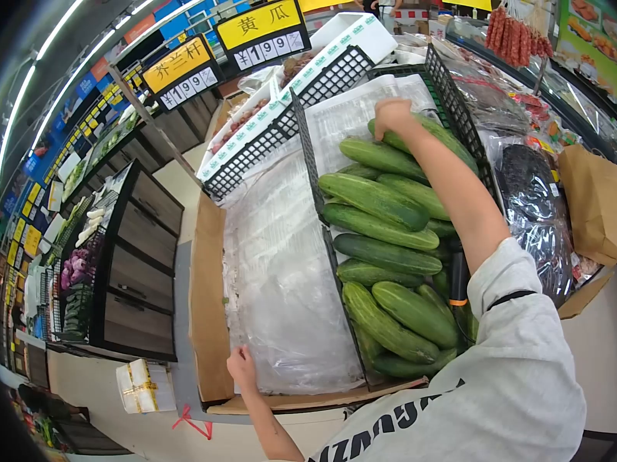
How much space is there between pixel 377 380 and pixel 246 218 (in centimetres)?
65.3

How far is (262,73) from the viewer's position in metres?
1.027

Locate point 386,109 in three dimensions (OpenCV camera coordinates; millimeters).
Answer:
(130, -211, 354)

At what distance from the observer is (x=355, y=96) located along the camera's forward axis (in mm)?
545

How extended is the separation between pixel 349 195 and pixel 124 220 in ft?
6.081

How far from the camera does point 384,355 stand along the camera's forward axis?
42.2 centimetres

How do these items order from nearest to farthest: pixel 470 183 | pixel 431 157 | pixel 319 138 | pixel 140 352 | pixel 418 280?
pixel 470 183 < pixel 431 157 < pixel 418 280 < pixel 319 138 < pixel 140 352

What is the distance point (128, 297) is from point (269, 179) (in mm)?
1390

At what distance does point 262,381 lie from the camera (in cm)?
53.6

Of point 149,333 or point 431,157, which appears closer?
point 431,157

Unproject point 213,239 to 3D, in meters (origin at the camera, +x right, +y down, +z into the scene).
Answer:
(-0.335, 0.027, 0.793)

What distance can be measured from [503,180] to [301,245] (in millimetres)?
512

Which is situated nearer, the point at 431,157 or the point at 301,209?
the point at 431,157

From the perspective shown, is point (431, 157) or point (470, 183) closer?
point (470, 183)

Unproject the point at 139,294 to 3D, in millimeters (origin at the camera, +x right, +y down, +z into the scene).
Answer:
(-1279, 462, 1399)

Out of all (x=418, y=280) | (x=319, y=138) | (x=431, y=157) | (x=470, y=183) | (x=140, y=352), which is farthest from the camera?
(x=140, y=352)

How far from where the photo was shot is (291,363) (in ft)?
1.429

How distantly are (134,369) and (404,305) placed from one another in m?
1.763

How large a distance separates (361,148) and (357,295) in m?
0.287

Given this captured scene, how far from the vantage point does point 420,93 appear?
504mm

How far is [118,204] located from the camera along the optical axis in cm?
139.5

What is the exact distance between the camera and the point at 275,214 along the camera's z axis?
2.322ft

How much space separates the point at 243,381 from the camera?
41.4 centimetres
